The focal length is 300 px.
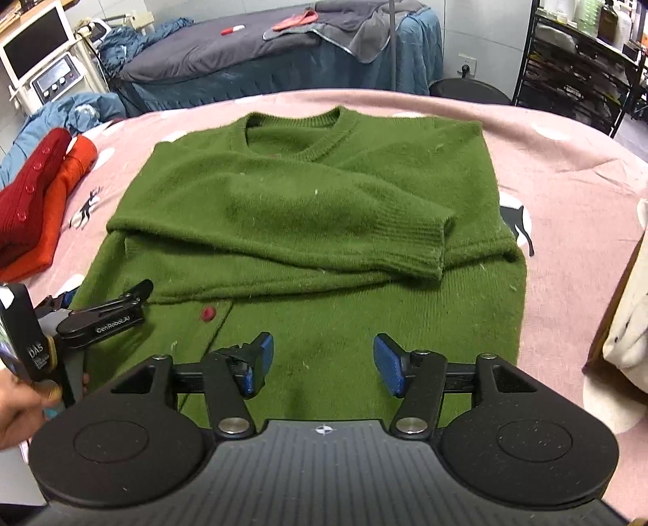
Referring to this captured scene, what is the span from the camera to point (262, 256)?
25.4 cm

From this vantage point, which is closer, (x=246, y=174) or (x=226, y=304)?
(x=226, y=304)

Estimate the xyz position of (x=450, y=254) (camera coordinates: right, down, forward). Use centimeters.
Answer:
(9.1, -1.0, 21.1)

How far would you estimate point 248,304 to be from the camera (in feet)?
0.799

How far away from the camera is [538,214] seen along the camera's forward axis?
235mm

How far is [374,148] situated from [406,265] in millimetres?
144

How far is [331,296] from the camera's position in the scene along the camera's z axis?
23.0cm

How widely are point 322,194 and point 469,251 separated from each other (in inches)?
4.88

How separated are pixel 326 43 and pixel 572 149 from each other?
2.135 ft

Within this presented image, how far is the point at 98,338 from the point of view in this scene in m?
0.197

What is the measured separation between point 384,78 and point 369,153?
606mm

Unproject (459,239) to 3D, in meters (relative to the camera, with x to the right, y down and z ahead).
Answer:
(0.101, -0.021, 0.214)

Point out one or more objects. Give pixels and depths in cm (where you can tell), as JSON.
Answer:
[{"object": "pink blanket", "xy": [567, 170], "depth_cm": 24.1}, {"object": "orange garment", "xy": [61, 194]}, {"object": "green sweater", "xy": [308, 211], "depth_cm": 24.1}, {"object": "dark red cardigan", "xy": [33, 190]}]

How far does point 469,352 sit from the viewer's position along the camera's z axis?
0.178m

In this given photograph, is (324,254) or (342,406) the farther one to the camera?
(324,254)

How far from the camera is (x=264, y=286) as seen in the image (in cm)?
23.9

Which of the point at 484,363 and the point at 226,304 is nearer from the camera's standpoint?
the point at 484,363

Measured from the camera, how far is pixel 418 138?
28.2cm
